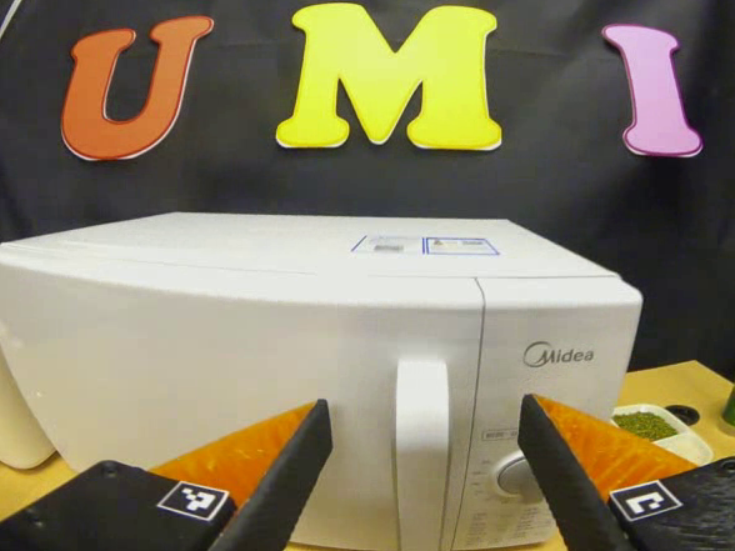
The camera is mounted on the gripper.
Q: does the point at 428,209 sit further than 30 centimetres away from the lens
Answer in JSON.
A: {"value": true}
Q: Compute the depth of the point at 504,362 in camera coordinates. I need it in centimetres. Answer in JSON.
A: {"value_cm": 16.4}
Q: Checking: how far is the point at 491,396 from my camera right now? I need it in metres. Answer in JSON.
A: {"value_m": 0.170}
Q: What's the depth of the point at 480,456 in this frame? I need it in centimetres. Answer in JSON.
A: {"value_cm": 18.1}
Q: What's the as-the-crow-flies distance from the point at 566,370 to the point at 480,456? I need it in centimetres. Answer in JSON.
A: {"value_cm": 6.8}
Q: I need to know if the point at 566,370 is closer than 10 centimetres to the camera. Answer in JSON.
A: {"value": false}
